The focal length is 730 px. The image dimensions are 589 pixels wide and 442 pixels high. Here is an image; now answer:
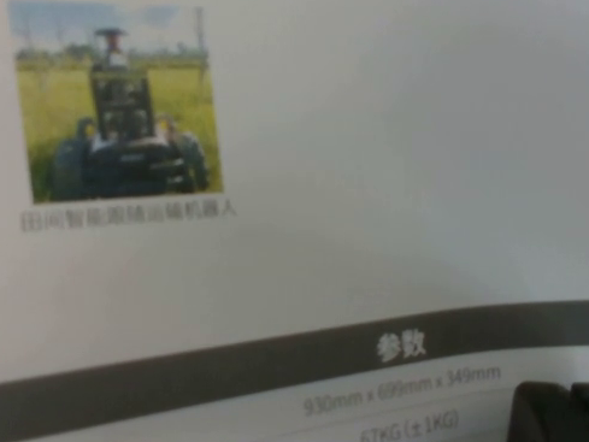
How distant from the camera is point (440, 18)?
0.136m

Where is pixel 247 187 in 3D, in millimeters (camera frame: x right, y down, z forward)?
(-8, -5, 117)

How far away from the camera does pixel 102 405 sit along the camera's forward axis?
0.105 m

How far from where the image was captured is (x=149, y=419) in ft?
0.354

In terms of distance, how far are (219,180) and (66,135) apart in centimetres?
2.4

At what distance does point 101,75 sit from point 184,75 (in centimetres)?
1.3

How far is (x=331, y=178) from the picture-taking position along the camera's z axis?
0.409 feet

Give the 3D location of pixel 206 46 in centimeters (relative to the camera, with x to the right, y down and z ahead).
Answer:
(-1.4, -2.7, 11.5)

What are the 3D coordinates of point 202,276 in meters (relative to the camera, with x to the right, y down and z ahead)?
(-0.014, 0.009, 0.113)

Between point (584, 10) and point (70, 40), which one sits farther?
point (584, 10)

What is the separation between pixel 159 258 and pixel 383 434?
1.98 inches

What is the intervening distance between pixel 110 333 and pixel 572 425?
65 millimetres

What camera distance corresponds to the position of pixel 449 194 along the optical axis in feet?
0.443

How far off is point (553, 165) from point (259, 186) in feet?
0.206

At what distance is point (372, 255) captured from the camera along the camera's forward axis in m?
0.128

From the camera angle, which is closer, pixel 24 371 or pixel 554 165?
pixel 24 371

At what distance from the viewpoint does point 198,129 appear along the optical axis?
0.114 meters

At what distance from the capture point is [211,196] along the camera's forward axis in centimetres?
11.4

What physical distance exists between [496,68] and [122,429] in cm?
9.4

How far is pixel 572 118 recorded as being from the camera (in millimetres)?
149
